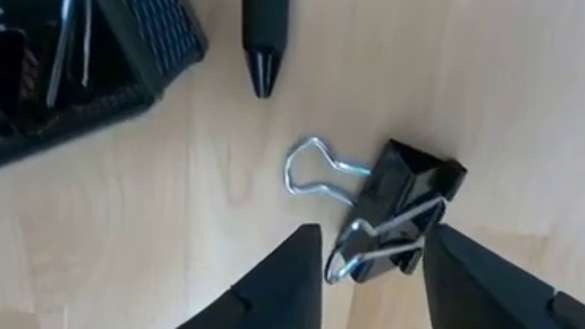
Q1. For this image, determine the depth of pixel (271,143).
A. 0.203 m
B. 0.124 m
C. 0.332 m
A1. B. 0.124 m

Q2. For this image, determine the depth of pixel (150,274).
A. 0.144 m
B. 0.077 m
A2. A. 0.144 m

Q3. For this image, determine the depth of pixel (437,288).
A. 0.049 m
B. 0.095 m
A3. B. 0.095 m

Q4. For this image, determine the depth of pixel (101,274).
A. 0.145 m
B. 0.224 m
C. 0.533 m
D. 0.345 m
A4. A. 0.145 m

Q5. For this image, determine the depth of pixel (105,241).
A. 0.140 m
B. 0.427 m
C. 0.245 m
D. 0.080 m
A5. A. 0.140 m

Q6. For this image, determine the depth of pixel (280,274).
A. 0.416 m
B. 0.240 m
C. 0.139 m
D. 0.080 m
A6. D. 0.080 m

